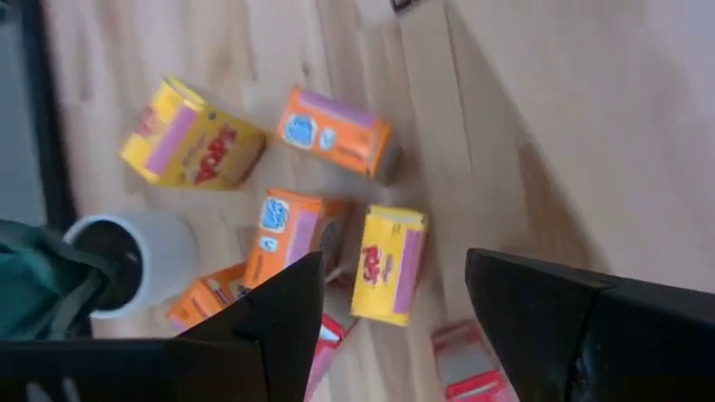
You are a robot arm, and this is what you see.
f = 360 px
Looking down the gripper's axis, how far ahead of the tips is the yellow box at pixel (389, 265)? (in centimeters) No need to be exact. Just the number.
11
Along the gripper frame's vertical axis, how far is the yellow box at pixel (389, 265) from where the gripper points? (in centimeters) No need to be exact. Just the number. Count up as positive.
-6
